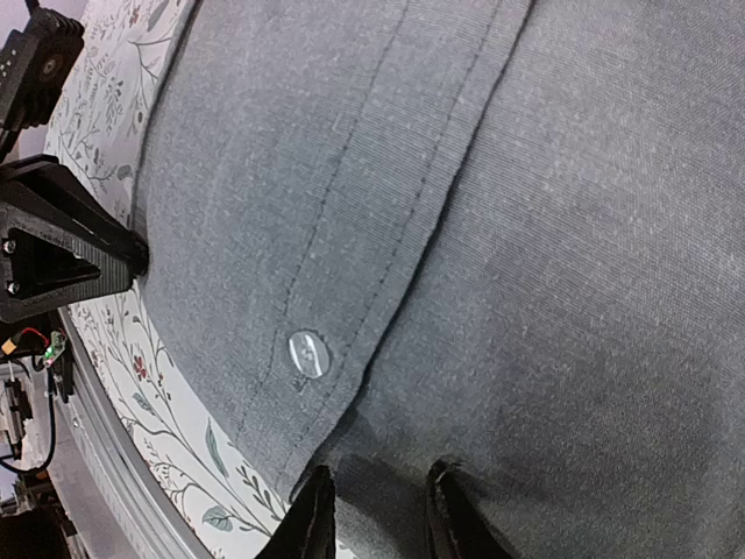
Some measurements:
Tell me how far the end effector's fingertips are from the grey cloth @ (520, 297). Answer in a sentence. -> The straight-line distance between the gripper tips and the grey cloth @ (520, 297) is 5.8 cm.
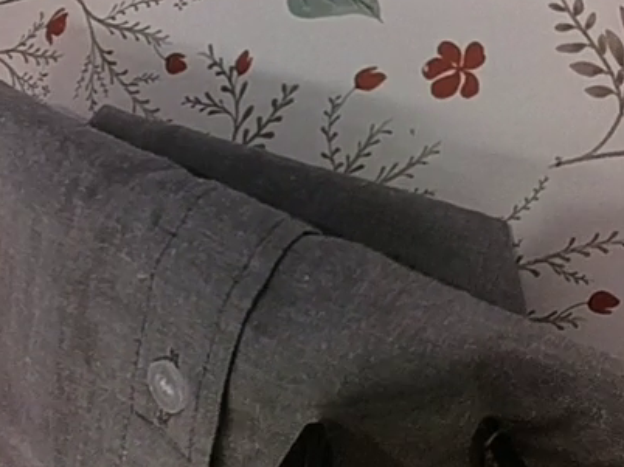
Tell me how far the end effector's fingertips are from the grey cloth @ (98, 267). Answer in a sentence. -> The straight-line distance between the gripper tips and the grey cloth @ (98, 267) is 7.8 cm.
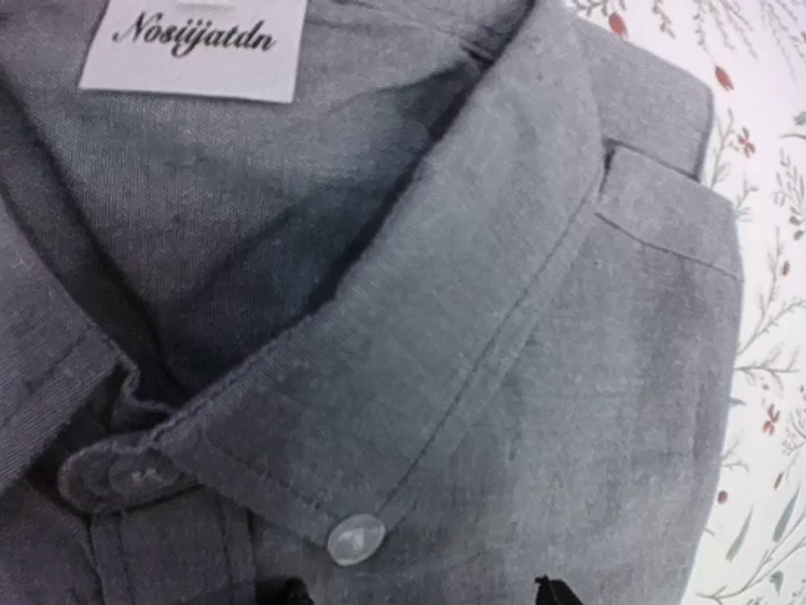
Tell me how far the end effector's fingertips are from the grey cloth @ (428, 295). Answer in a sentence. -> The straight-line distance between the gripper tips and the grey cloth @ (428, 295) is 6.2 cm.
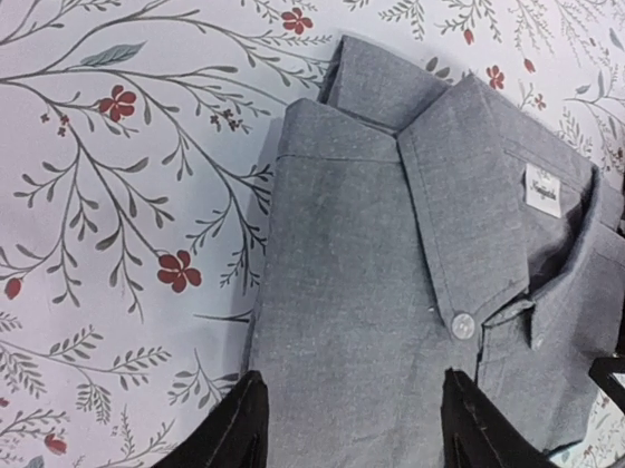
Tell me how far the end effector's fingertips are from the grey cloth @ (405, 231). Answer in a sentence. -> The straight-line distance between the gripper tips and the grey cloth @ (405, 231) is 7.8 cm.
